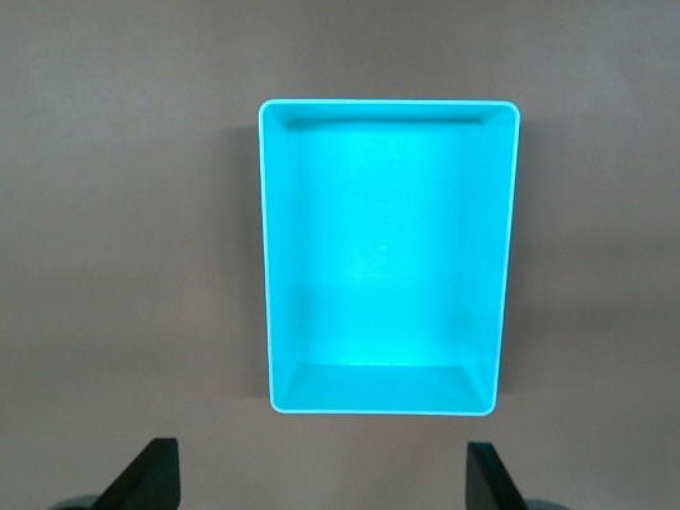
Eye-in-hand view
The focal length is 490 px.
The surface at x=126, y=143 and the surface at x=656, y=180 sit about 61 centimetres from each other.
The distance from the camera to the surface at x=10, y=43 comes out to 56 centimetres.
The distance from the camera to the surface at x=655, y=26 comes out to 52 centimetres.
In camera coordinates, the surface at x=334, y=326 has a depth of 61 centimetres.
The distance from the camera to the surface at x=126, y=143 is 57 centimetres.
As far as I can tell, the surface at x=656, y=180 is 55 centimetres from the camera.
